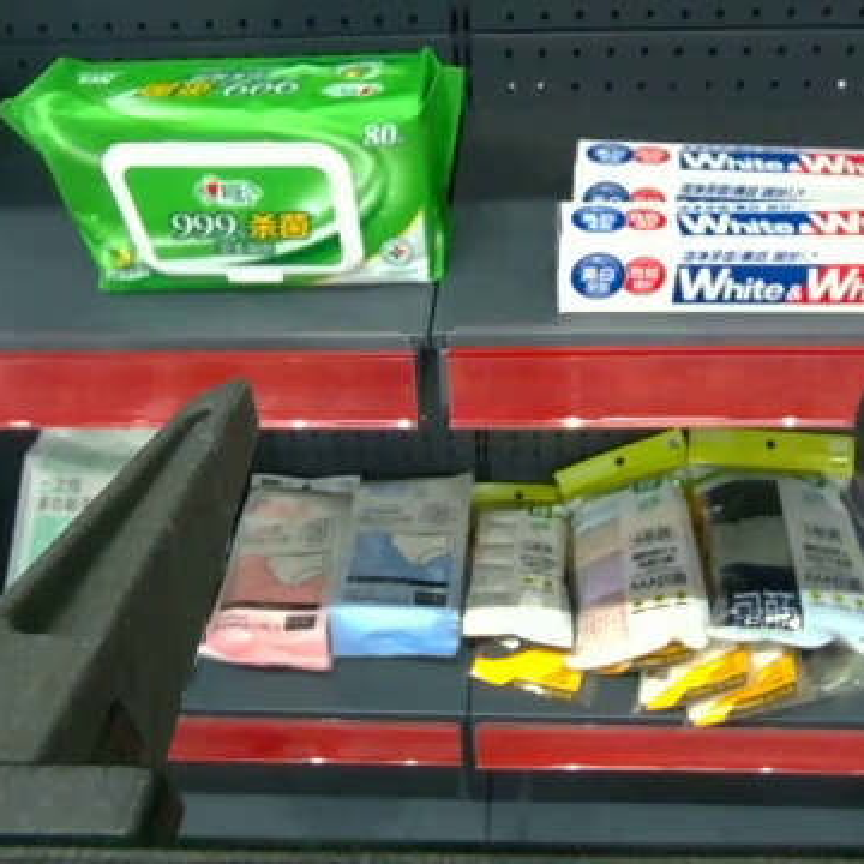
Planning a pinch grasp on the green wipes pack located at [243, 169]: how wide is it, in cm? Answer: Around 10.7 centimetres.
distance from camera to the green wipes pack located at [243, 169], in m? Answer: Around 0.358 metres.
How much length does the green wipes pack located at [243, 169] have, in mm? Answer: Around 186 millimetres.
